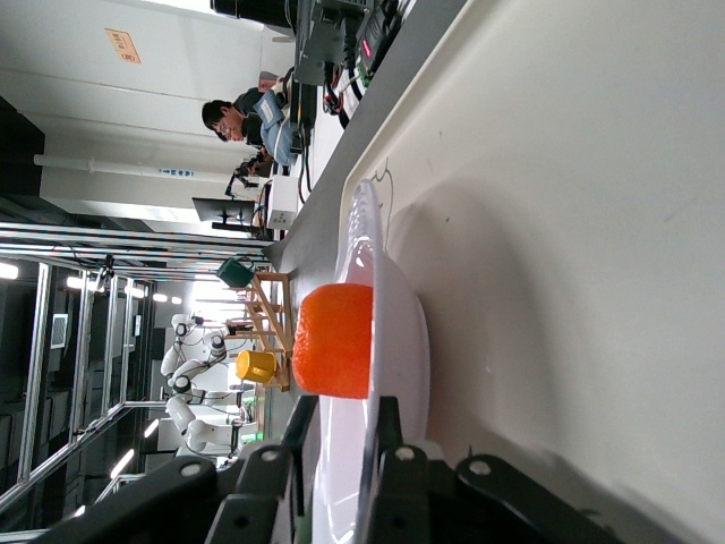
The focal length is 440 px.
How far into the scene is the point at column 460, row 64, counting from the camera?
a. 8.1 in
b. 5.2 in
a.
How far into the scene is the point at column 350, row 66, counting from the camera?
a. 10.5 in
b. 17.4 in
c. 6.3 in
b.
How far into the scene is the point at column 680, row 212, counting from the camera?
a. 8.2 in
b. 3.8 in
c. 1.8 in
b.
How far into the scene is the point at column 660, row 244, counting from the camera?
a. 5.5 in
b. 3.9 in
b.
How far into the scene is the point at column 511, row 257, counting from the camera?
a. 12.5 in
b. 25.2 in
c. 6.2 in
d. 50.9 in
c.
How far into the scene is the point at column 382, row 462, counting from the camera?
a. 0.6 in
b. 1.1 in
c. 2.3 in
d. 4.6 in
d.
